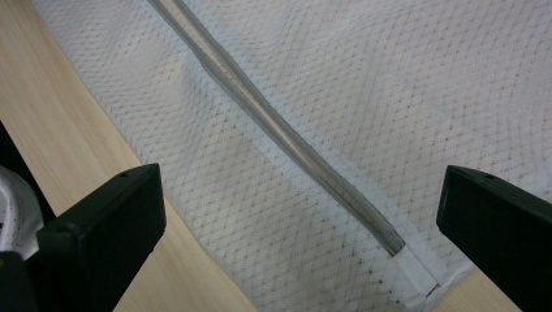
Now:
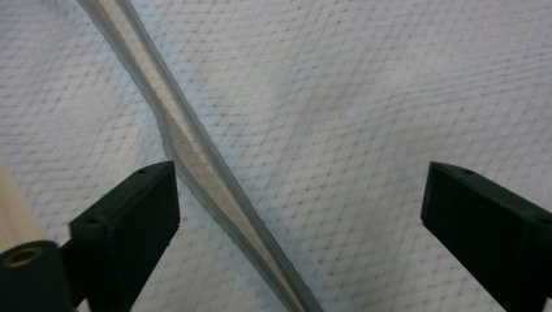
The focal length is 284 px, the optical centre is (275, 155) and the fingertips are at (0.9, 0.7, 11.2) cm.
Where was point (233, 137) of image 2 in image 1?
[249, 56]
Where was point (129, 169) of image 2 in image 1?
[177, 90]
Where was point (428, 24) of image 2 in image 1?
out of view
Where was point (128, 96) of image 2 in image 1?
[173, 43]
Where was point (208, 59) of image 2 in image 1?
[227, 12]
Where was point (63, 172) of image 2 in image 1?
[132, 96]
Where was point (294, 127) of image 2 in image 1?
[292, 44]
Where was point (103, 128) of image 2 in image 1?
[158, 65]
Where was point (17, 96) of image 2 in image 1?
[98, 54]
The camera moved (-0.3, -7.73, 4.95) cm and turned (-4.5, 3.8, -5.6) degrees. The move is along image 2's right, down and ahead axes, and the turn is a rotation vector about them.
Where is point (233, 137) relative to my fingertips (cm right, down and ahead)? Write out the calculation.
In image 1: (249, 56)
Lens distortion: small
Without the rotation = (249, 56) rotated by (4.5, -3.8, 5.6) degrees = (240, 26)
Parallax in y = 26 − 137 = -111 px
Pixels from centre = 26 − 155 = -129 px
Depth = (focal length × move down − pixels from centre × move ahead) ÷ parallax = (284 × (-7.73) − (-129) × 4.95) ÷ (-111) = (-2195.32 − (-638.55)) ÷ (-111) = -1556.77 ÷ (-111) = 14.0 cm
Right of the camera = (x − centre x) × depth ÷ focal length = (233 − 275) × 14.0 ÷ 284 = -2.1 cm
Down from the camera = (y − centre y) × depth ÷ focal length = (137 − 155) × 14.0 ÷ 284 = -0.9 cm
Offset = (right, down, depth) − fingertips = (-2.1, -0.9, 14.0) − (0.9, 0.7, 11.2) = (-3.0, -1.6, 2.8) cm
Between the fingers? no
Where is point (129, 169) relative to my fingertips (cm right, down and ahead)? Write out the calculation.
In image 1: (177, 90)
Lens distortion: small
Without the rotation = (177, 90) rotated by (4.5, -3.8, 5.6) degrees = (161, 53)
Parallax in y = 53 − 169 = -116 px
Pixels from centre = 53 − 155 = -102 px
Depth = (focal length × move down − pixels from centre × move ahead) ÷ parallax = (284 × (-7.73) − (-102) × 4.95) ÷ (-116) = (-2195.32 − (-504.9)) ÷ (-116) = -1690.42 ÷ (-116) = 14.6 cm
Right of the camera = (x − centre x) × depth ÷ focal length = (129 − 275) × 14.6 ÷ 284 = -7.5 cm
Down from the camera = (y − centre y) × depth ÷ focal length = (169 − 155) × 14.6 ÷ 284 = 0.7 cm
Offset = (right, down, depth) − fingertips = (-7.5, 0.7, 14.6) − (0.9, 0.7, 11.2) = (-8.4, 0.0, 3.4) cm
Between the fingers? no
